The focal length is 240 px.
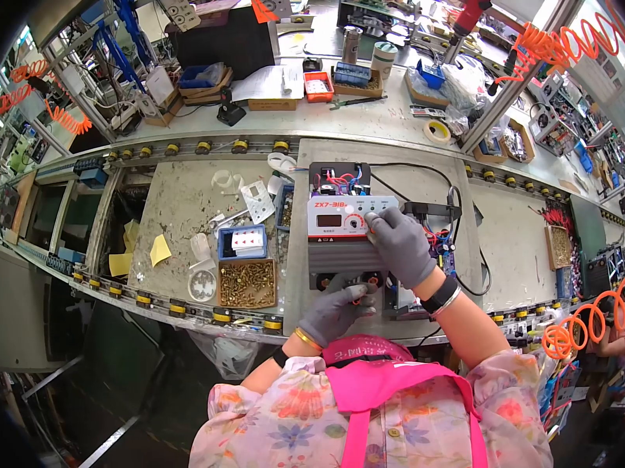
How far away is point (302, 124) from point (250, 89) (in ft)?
0.781

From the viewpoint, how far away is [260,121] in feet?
2.484

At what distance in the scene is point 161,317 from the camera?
0.554m

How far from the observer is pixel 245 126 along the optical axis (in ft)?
2.447

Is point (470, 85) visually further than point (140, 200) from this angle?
No

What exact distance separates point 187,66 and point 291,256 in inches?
32.98

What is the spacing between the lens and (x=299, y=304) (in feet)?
1.868

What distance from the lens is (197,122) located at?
759 mm

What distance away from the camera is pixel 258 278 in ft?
2.192

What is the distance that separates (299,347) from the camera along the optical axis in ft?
1.104

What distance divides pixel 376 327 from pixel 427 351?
2.351 ft

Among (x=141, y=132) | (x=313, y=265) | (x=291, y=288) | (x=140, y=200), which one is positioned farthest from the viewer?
(x=140, y=200)

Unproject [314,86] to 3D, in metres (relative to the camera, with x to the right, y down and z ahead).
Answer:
(0.000, -0.541, 0.764)

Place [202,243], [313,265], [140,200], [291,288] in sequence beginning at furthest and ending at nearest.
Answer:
1. [140,200]
2. [202,243]
3. [291,288]
4. [313,265]

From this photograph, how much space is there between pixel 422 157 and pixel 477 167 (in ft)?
0.934

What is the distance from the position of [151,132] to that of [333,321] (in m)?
0.972

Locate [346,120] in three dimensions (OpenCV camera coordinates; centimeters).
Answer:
(11.5, -39.2, 75.8)

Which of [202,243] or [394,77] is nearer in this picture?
[202,243]

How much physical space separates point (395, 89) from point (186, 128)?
0.855 metres

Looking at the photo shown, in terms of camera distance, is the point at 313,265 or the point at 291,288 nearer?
the point at 313,265

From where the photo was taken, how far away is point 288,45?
1104 mm

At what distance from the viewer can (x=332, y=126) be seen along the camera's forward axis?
745 millimetres

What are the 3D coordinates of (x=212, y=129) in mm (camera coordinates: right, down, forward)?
(-364, -373, 755)
